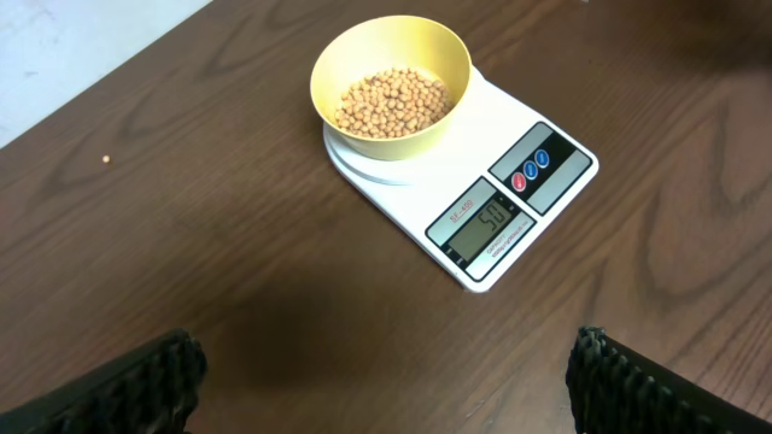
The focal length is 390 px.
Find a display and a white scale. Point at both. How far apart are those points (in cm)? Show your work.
Display: at (491, 218), depth ~ 29.6 cm
White scale: at (473, 197), depth ~ 30.3 cm
Gap across the image ~ 2.1 cm
Depth gap = 30.3 - 29.6 = 0.7 cm
Total distance = sqrt(gap across the image**2 + depth gap**2) = sqrt(2.1**2 + 0.7**2) = 2.2 cm
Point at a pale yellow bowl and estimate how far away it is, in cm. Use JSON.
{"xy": [392, 41], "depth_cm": 32.2}
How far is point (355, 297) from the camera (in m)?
0.300
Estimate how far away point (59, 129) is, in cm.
41.7
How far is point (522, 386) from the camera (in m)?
0.259
